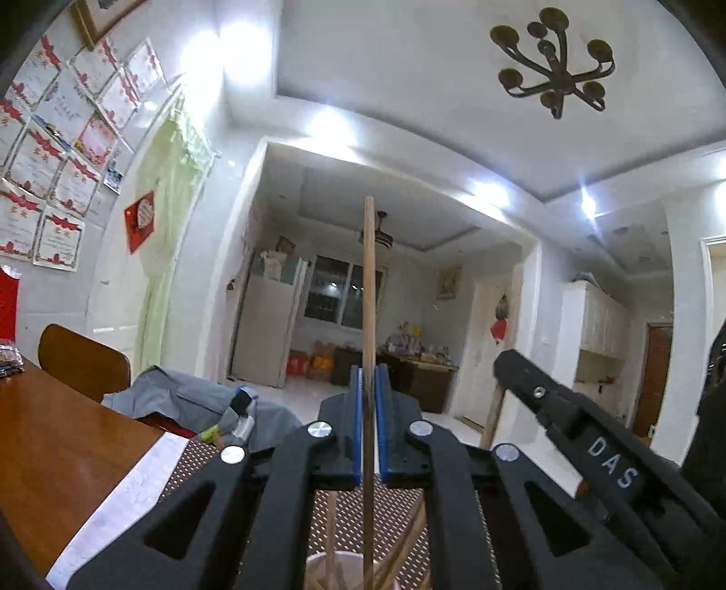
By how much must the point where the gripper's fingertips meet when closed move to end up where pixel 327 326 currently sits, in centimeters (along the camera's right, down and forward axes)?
(-66.9, 38.5, 474.8)

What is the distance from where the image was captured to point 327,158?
2.284 metres

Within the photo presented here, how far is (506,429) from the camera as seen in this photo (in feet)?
9.005

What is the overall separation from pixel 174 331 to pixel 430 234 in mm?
3787

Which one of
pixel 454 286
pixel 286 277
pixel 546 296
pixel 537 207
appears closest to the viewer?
pixel 537 207

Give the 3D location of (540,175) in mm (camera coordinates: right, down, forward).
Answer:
(1666, -1210, 2069)

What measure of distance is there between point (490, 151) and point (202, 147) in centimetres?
235.5

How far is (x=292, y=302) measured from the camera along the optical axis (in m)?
3.525

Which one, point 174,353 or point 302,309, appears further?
point 302,309

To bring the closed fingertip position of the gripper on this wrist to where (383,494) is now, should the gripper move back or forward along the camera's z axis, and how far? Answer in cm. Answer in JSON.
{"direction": "forward", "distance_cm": 29.3}

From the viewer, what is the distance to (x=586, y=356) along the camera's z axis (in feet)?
9.073

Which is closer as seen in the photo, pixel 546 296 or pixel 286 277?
pixel 546 296

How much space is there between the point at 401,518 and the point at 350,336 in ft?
15.272

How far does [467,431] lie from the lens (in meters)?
3.131

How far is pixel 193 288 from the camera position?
1884 mm

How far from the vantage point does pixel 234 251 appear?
2.236m

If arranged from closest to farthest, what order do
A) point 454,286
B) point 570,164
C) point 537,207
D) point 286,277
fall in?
point 570,164
point 537,207
point 286,277
point 454,286

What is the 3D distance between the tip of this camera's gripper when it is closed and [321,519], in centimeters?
33.2

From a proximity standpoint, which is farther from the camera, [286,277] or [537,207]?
[286,277]

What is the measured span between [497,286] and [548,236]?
42.88 inches

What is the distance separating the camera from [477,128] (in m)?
1.780

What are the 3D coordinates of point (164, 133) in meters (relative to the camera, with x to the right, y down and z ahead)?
(-1.131, -0.954, 1.042)

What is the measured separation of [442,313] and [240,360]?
3310mm

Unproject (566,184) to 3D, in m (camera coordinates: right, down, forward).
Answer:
(1.961, -1.161, 2.014)

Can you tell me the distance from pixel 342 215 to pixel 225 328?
2.504 meters

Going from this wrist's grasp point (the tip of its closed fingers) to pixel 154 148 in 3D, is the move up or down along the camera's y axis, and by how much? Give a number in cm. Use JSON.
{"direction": "up", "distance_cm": 90.7}

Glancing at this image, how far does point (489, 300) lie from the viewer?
149.64 inches
